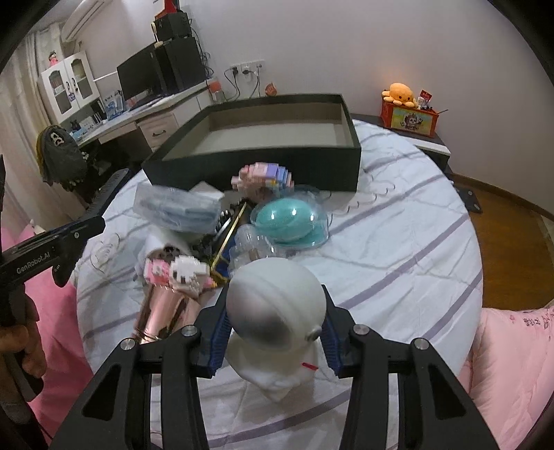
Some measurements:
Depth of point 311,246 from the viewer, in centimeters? 18.7 centimetres.
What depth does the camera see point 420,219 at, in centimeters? 18.4 centimetres.
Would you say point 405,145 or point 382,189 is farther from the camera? Point 405,145.
